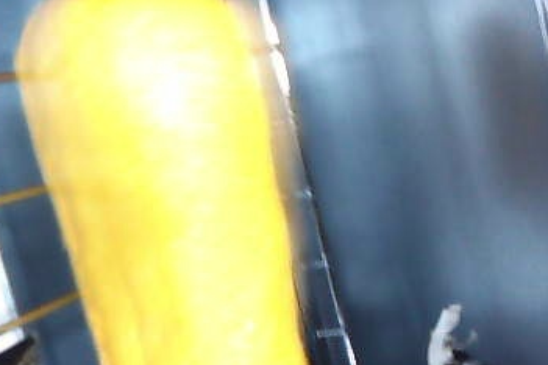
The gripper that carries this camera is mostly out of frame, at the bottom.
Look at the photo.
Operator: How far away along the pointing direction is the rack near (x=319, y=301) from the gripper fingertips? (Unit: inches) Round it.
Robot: The along-axis distance from the fingertips to the rack works out to 6in.
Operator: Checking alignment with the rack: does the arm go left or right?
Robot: With respect to the fingers, the rack is located on the right.
